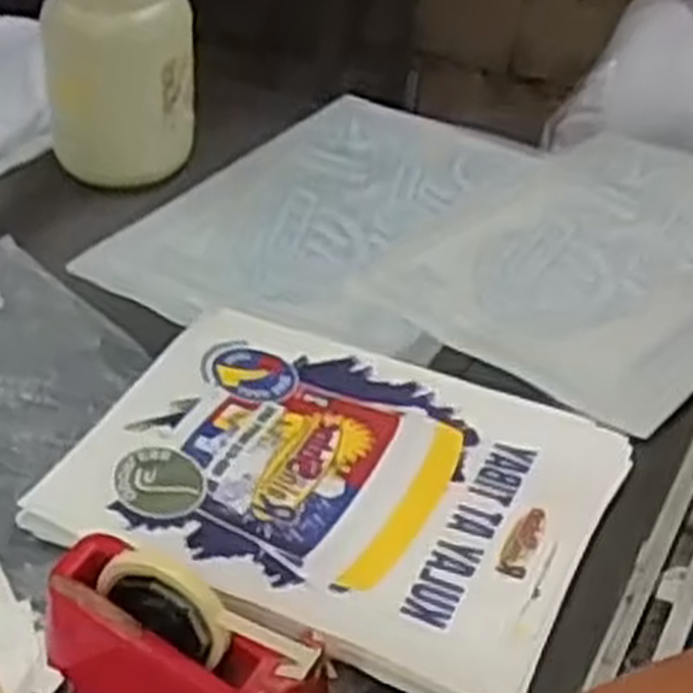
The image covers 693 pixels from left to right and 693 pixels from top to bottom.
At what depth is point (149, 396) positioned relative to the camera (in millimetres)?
942

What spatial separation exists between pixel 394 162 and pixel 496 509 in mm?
633

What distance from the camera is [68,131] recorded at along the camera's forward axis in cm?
141.8

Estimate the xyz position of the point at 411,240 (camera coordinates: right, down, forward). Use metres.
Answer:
(0.065, -0.108, 1.240)

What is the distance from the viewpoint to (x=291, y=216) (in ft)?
4.246

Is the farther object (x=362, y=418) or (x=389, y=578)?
(x=362, y=418)

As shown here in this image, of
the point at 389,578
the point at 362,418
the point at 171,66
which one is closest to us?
the point at 389,578

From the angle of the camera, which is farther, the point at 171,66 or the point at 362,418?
the point at 171,66

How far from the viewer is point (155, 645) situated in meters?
0.678

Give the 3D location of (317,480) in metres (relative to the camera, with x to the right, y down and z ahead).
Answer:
(-0.023, 0.109, 0.904)

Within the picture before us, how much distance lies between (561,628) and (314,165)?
29.17 inches

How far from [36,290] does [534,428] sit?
0.518 metres

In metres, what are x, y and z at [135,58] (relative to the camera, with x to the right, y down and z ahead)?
(-0.237, -0.315, 1.284)

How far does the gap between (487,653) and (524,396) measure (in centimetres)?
30.1

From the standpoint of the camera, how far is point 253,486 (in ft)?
2.917

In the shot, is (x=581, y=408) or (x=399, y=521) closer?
(x=399, y=521)

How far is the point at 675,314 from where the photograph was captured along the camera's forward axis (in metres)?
1.126

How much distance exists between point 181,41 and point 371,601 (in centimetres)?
77.6

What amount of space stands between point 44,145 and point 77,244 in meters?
0.262

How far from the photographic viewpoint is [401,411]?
3.215 feet

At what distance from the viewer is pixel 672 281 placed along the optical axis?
116.7cm

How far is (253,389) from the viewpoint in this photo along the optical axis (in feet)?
3.259

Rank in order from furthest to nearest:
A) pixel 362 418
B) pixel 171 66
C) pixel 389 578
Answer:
pixel 171 66 > pixel 362 418 > pixel 389 578
